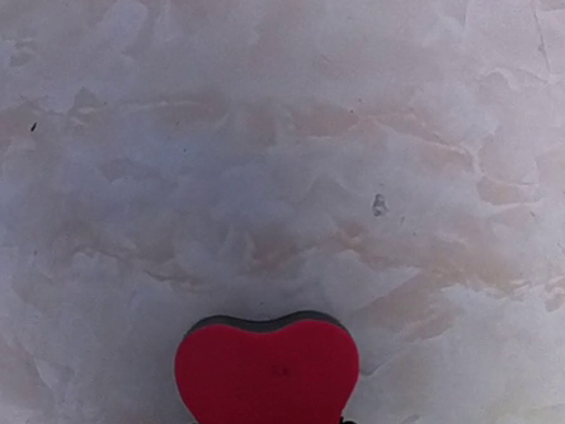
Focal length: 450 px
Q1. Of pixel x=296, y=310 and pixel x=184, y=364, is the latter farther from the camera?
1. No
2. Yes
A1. 1. No

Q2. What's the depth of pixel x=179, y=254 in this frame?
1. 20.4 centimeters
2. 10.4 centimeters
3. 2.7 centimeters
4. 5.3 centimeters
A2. 2. 10.4 centimeters

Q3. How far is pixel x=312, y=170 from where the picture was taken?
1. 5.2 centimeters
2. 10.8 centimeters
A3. 2. 10.8 centimeters

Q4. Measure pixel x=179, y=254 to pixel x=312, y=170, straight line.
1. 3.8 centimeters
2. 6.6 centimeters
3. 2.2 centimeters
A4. 1. 3.8 centimeters

